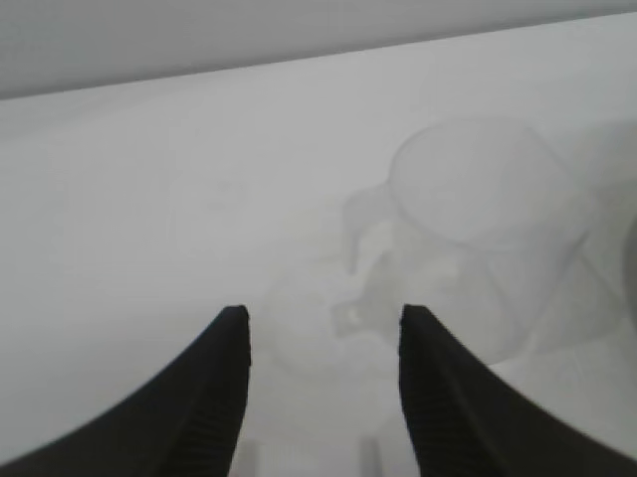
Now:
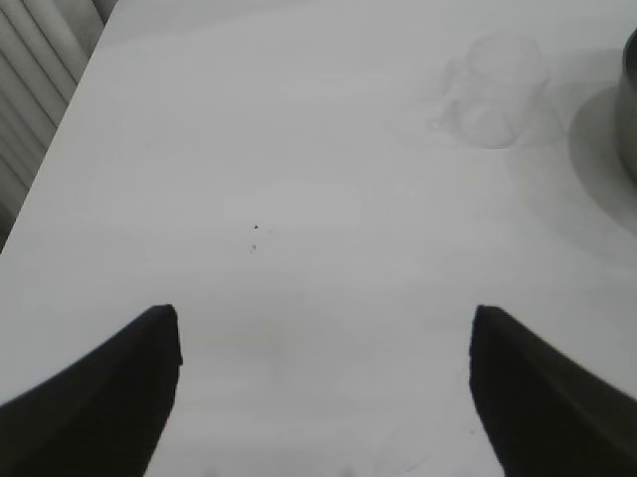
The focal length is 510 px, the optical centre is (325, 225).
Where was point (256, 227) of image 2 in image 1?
out of view
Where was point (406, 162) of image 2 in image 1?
[297, 429]
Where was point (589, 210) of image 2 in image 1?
out of view
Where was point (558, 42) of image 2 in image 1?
[538, 122]
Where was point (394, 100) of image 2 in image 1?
[267, 270]
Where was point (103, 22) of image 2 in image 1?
out of view
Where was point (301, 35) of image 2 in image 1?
[99, 164]
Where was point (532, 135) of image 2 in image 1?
[557, 312]
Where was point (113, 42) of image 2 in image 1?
out of view
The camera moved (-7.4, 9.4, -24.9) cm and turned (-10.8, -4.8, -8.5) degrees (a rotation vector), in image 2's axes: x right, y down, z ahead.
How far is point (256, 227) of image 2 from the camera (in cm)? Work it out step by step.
In image 1: out of view, so can't triangulate
Estimated depth ≈ 41.5 cm
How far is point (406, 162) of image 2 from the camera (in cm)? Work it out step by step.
In image 1: (297, 429)
Lens distortion: small
Corrected for the turn = (297, 429) rotated by (10.8, 4.8, 8.5) degrees = (319, 321)
Shift in y = 321 - 162 = 159 px
Pixels from centre = 321 - 225 = 96 px
Depth = (focal length · move down - pixels from centre · move ahead) / shift = (510 · 9.4 - 96 · (-24.9)) / 159 = (4794 - (-2390.4)) / 159 = 7184.4 / 159 = 45.2 cm
